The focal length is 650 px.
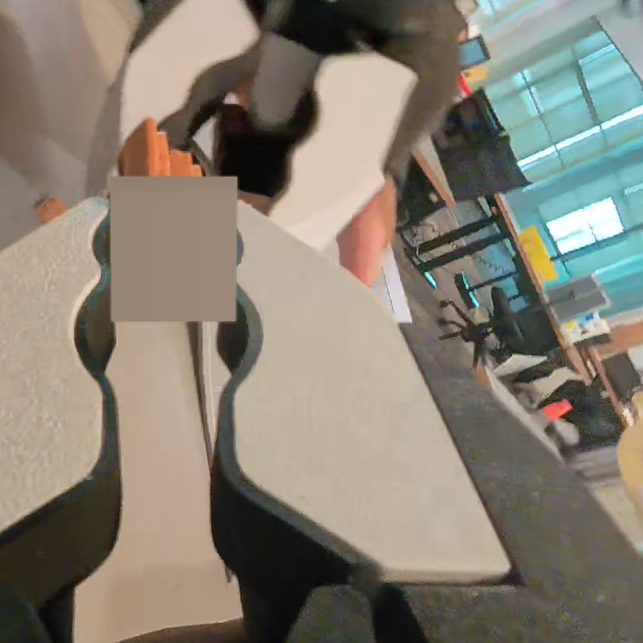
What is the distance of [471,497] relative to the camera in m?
0.078

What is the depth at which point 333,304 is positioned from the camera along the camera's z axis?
0.102 metres

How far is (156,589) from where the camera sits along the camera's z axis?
264mm

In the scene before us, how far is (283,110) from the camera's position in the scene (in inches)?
9.01

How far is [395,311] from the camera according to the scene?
78.1cm
